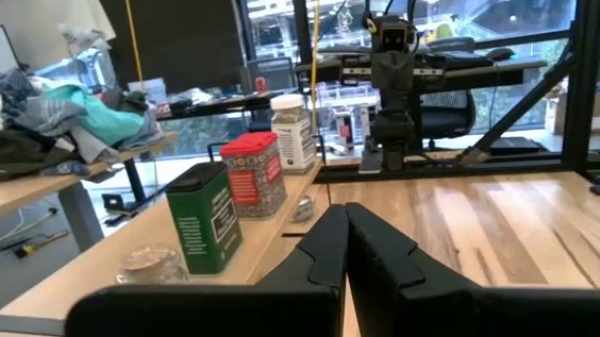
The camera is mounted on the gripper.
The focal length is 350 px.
In terms of depth, which comes first from the camera: the surface at [450, 137] or the surface at [229, 275]?

the surface at [229, 275]

How long would a straight line from the surface at [433, 197] to the surface at [96, 68] be? Write numbers in words.

three hundred ninety-eight centimetres

How far does the surface at [454, 134] lie from the point of view of this shot? Write numbers in words.

two hundred fifty-four centimetres

